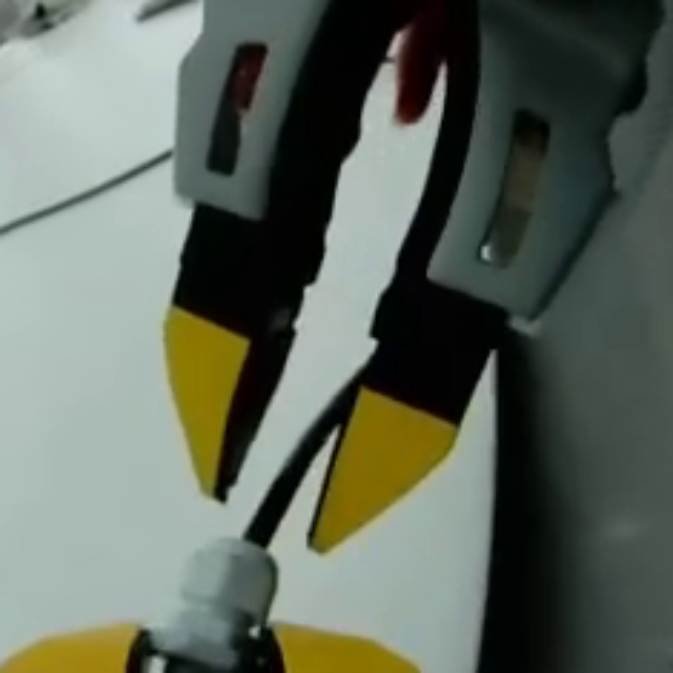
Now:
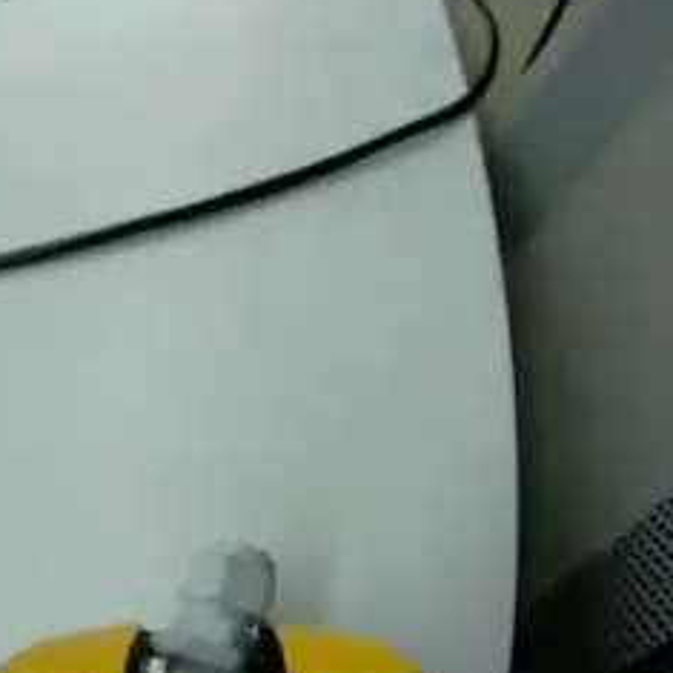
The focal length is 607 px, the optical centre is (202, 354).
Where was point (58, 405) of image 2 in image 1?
[190, 539]
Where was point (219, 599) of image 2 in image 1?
moved
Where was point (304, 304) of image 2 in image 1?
hidden
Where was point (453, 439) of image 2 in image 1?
[444, 550]
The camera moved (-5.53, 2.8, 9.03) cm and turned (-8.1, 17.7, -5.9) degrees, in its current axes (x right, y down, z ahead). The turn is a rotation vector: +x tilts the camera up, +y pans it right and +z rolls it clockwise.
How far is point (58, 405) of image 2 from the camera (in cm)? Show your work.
Same point in image 1: (190, 539)
Lens distortion: small
Corrected for the turn = (190, 539) rotated by (8.1, -17.7, 5.9) degrees = (-17, 444)
Disparity in x = -17 - 58 = -75 px
Pixels from centre = -17 - 202 = -219 px
Depth = (focal length · move right - pixels from centre · move ahead) / disparity = (607 · (-5.53) - (-219) · 9.03) / (-75) = (-3356.71 - (-1977.57)) / (-75) = -1379.14 / (-75) = 18.4 cm
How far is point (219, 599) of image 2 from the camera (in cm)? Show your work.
Same point in image 1: it moved, so can't triangulate
Depth by eye ≈ 11.5 cm
